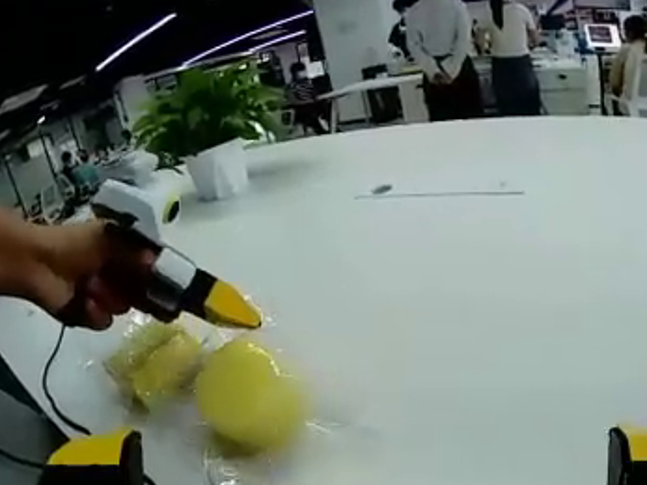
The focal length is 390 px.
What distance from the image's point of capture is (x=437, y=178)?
0.68 m

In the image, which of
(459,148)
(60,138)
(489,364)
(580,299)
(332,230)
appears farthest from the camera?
(60,138)

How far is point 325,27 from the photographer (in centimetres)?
550.3

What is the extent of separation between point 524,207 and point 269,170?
73.1 cm

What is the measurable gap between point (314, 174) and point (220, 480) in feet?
2.44

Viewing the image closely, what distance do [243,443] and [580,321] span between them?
0.30 m

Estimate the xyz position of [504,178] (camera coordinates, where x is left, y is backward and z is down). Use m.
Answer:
(-0.302, -0.607, -0.113)

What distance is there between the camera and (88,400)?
373mm

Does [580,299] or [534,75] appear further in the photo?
[534,75]

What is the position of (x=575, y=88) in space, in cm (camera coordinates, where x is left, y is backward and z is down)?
(-189.0, -241.2, -123.5)

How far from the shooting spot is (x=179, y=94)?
0.82 meters

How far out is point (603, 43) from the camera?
7.597ft

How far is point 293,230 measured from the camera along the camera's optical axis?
63.3 cm

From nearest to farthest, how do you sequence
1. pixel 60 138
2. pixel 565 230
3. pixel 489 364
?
pixel 489 364
pixel 565 230
pixel 60 138

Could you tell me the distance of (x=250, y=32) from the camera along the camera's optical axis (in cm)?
584.4

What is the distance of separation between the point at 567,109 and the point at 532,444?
312.8 cm

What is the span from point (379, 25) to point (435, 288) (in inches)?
229.09

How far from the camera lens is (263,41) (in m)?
5.96

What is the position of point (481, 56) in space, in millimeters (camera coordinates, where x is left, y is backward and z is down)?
(-1161, -2589, -1444)

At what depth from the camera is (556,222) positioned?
0.44 metres

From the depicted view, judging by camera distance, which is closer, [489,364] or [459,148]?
[489,364]

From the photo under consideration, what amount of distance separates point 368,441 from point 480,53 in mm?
3076

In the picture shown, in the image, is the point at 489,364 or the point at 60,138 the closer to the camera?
the point at 489,364
